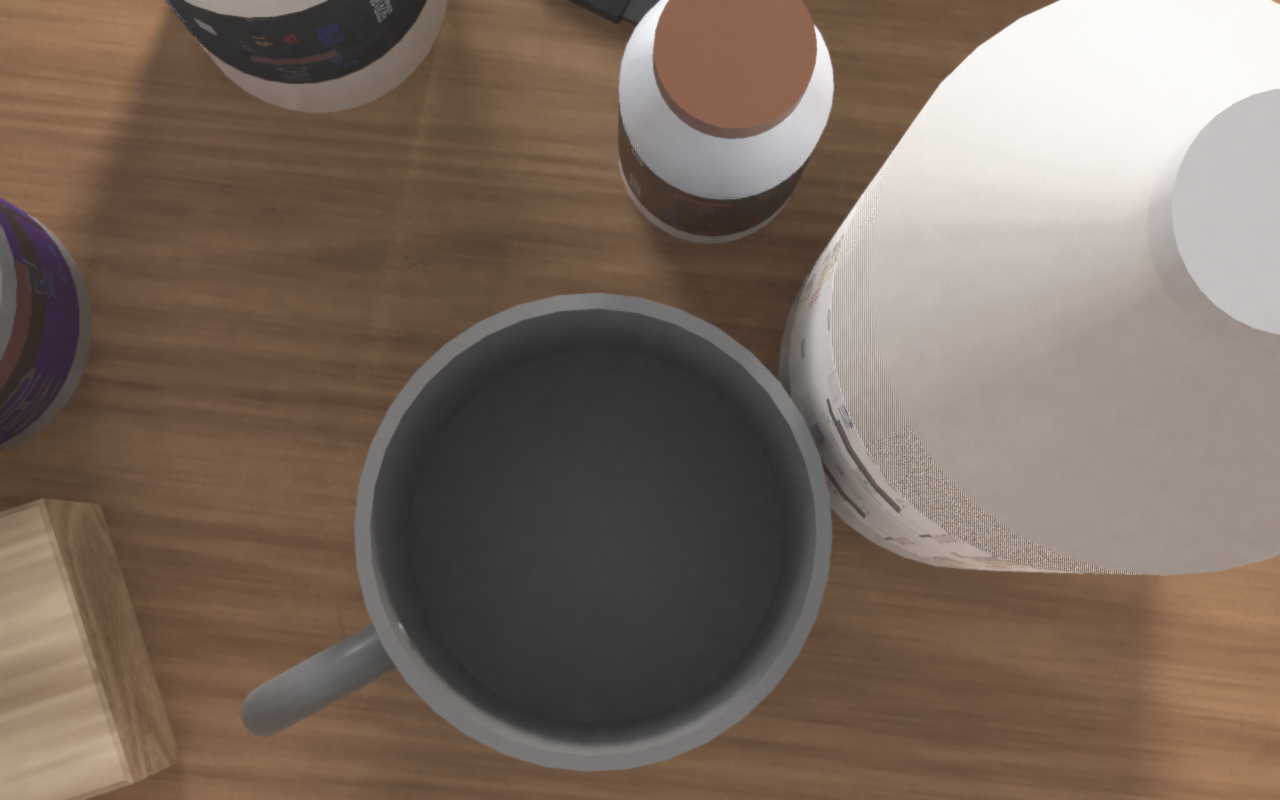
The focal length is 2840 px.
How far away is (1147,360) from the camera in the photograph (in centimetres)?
37.1

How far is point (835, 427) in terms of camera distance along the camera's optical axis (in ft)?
1.731

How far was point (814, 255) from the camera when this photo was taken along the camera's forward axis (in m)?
0.651

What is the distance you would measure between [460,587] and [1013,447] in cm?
26.1

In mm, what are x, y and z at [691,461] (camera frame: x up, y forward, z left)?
(-14, 644, -12)

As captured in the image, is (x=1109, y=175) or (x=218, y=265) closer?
(x=1109, y=175)

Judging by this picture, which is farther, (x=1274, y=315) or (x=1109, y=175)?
(x=1109, y=175)

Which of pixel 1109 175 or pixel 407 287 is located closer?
pixel 1109 175

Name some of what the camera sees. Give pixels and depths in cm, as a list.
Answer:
- bottle (720, 113): 51.8 cm

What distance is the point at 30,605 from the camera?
57.8 cm

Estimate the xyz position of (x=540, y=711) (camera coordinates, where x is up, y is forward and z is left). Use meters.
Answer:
(-0.070, 0.641, 0.022)

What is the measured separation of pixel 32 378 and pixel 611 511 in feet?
0.436

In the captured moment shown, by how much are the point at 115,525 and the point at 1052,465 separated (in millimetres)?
305

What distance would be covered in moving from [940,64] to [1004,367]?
27.2cm

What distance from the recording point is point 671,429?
64.5 centimetres

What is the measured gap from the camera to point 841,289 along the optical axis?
18.64 inches

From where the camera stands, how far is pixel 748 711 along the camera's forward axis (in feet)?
1.757

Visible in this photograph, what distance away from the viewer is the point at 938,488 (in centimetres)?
44.0
